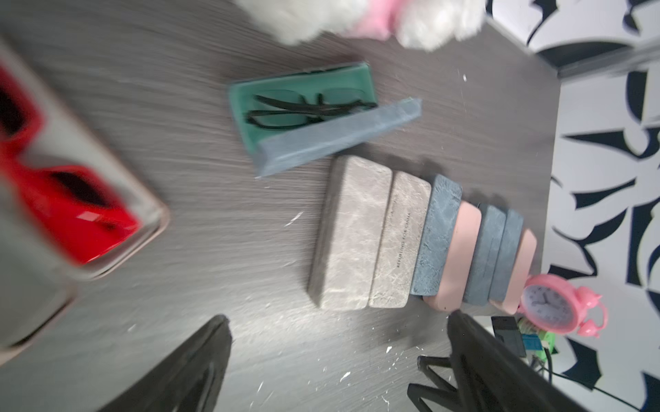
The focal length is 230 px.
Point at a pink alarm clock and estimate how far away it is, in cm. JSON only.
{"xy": [555, 305], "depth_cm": 47.9}
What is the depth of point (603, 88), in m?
0.547
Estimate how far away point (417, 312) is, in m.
0.366
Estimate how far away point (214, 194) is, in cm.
21.3
